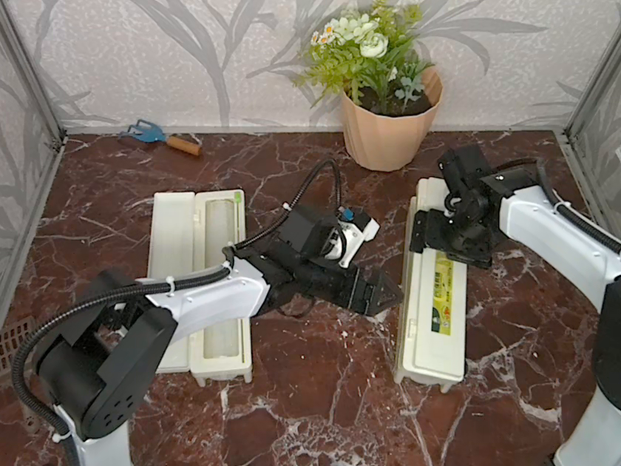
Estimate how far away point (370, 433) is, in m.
0.827
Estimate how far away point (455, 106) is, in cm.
123.3
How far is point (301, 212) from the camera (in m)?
0.720
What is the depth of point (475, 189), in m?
0.690
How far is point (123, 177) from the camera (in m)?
1.153
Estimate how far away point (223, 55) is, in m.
1.122
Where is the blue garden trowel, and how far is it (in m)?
(141, 130), 1.244 m
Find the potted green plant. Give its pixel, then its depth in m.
(368, 55), 0.941 m
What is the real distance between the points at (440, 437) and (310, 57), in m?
0.672
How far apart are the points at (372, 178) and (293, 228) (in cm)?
46.0
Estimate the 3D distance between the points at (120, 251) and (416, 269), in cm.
54.8
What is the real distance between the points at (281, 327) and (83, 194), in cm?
50.3
